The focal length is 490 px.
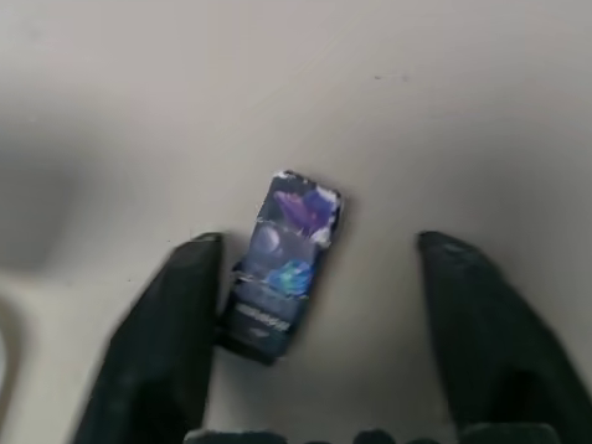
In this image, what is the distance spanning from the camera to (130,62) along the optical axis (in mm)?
132

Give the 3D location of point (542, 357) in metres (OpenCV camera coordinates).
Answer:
(0.040, 0.022, 0.079)

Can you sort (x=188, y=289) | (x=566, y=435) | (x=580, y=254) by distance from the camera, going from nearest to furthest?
(x=566, y=435) < (x=188, y=289) < (x=580, y=254)

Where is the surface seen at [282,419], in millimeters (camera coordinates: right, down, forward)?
(-3, 46, 114)

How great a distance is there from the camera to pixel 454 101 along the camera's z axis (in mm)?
123

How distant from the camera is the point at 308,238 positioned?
11.4cm

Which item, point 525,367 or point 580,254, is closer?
point 525,367

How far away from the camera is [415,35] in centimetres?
12.6

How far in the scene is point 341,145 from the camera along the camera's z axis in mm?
123

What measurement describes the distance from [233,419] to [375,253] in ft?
0.169

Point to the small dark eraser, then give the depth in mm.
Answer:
(283,257), 113 mm

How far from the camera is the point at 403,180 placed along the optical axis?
12.0cm

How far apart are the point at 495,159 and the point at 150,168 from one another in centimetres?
8.6

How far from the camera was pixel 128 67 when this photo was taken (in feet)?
0.433

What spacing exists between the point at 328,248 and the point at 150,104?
0.200 ft

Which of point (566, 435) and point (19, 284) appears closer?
point (566, 435)

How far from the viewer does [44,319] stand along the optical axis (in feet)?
0.394

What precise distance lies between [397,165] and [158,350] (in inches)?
2.84
